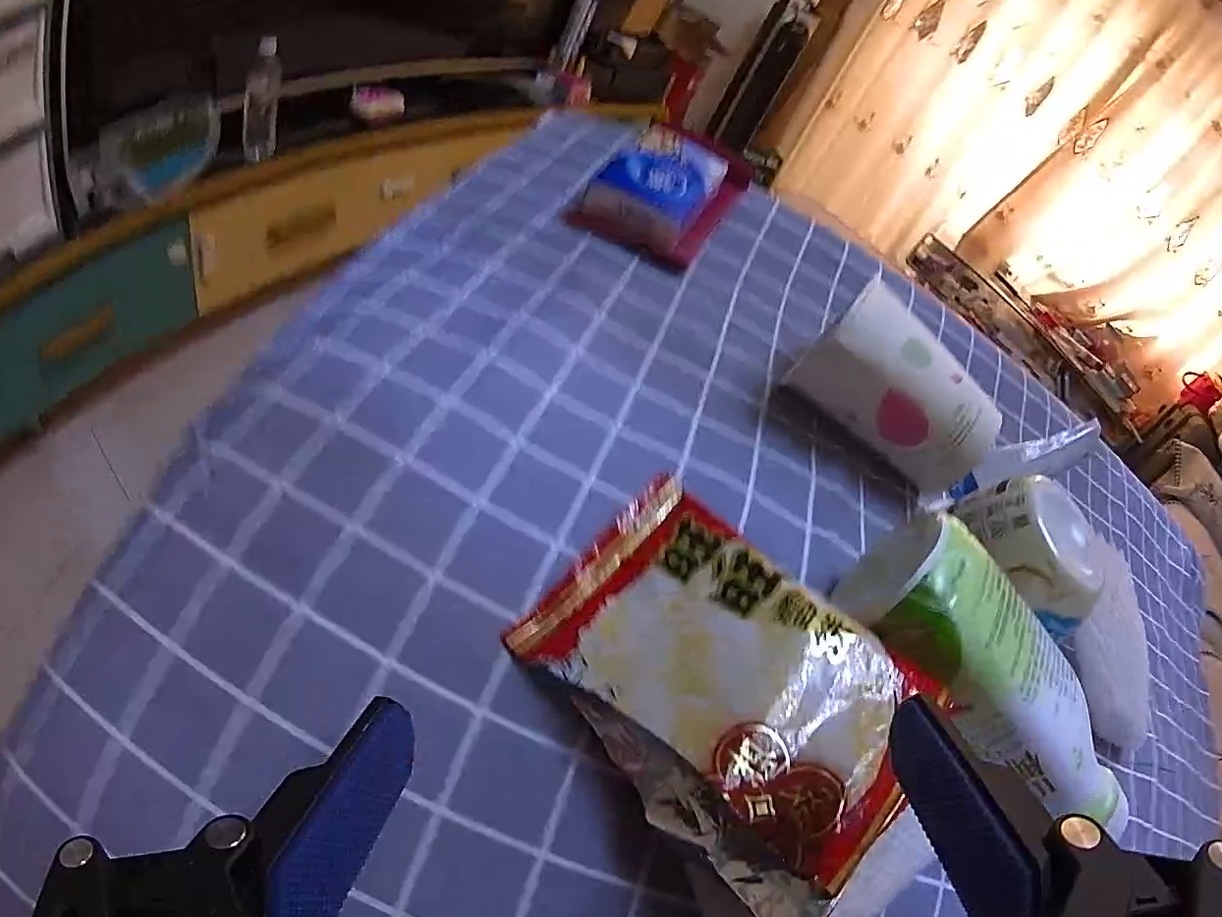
**Question:** To get the paper cup at x=896, y=386 sharp after focusing on the green bottle at x=984, y=652, would the focus have to move farther out?
[A] no
[B] yes
**Answer:** B

**Question:** If a robot wrongly reported which side of the green bottle at x=984, y=652 the snack wrapper at x=729, y=711 is on, what did it report, right or left?
[A] left
[B] right
**Answer:** B

**Question:** If the green bottle at x=984, y=652 is struck on the side facing away from the snack wrapper at x=729, y=711, which way does it get knocked from the camera's view, left or right?
[A] right
[B] left
**Answer:** B

**Question:** To drop the white bottle at x=1043, y=553 out of the shot soonest, which way should the camera pan, left or right?
[A] left
[B] right
**Answer:** A

**Question:** If the only one of the paper cup at x=896, y=386 and the green bottle at x=984, y=652 left unmoved is the one nearest the lens, is the green bottle at x=984, y=652 left unmoved?
[A] yes
[B] no
**Answer:** A

